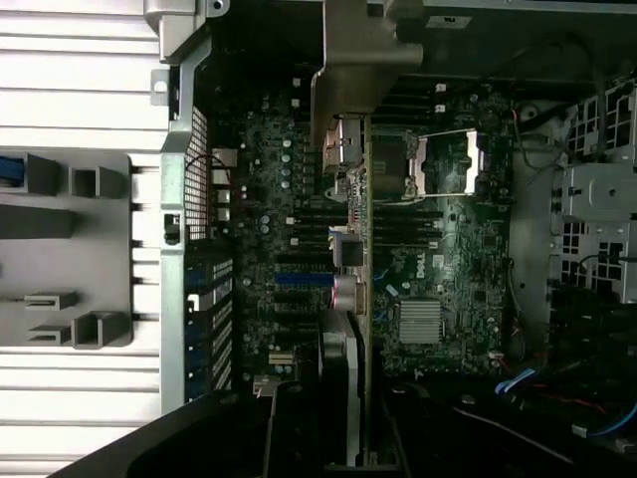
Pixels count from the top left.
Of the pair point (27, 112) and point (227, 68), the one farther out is point (27, 112).
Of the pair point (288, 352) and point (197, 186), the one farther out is point (288, 352).
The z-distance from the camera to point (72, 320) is 42 cm.
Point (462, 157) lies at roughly 40 cm from the camera.
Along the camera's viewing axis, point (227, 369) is 38 cm out.
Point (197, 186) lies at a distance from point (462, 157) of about 27 cm.
